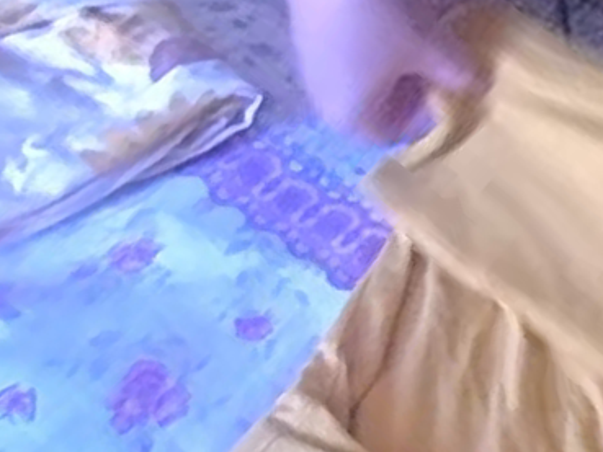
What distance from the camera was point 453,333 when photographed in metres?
0.521

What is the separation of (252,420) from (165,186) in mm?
156

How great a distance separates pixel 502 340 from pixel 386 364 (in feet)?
0.191

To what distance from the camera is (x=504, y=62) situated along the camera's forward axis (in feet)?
1.813

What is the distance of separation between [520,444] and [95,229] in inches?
10.01

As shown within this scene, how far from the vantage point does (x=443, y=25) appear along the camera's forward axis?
0.524 m

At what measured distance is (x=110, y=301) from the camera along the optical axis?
1.814 ft

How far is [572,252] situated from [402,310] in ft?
0.289

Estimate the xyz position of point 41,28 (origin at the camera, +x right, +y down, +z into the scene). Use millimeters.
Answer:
(-158, -120, 638)

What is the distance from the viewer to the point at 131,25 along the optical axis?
638mm

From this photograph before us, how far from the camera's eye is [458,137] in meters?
0.553

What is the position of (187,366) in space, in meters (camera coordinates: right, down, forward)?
(-0.057, 0.070, 0.524)

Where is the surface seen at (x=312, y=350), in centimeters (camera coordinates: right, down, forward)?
(0.6, 6.2, 52.8)

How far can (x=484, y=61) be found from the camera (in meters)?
0.546

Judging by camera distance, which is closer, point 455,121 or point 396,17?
point 396,17

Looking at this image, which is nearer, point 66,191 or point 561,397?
point 561,397

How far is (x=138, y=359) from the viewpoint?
52.4 cm

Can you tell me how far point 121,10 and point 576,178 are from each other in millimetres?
293

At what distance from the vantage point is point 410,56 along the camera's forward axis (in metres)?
0.519

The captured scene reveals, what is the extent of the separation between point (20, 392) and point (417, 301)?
0.200 meters
